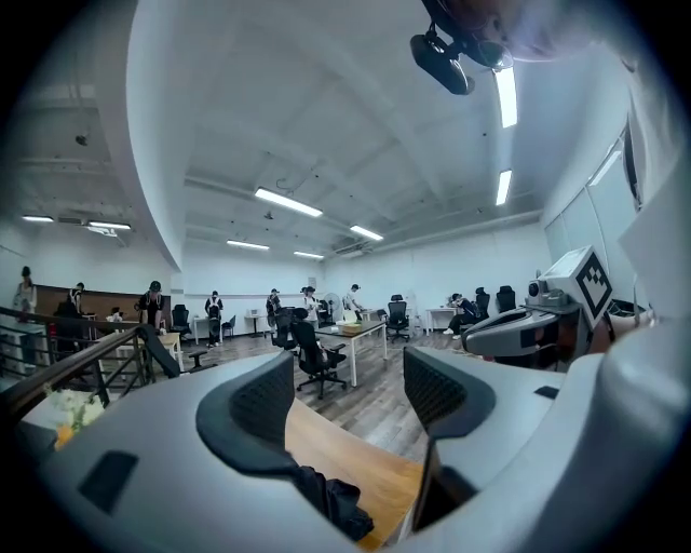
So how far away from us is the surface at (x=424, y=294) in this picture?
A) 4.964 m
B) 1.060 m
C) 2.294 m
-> A) 4.964 m
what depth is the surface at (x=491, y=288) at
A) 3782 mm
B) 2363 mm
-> A) 3782 mm
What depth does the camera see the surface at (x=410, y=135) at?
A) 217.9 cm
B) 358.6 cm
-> A) 217.9 cm
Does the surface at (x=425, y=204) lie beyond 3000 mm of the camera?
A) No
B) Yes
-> B) Yes
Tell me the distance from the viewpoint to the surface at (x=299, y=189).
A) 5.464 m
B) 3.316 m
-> B) 3.316 m
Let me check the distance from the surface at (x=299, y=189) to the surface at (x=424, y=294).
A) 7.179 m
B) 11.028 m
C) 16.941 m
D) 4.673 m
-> D) 4.673 m
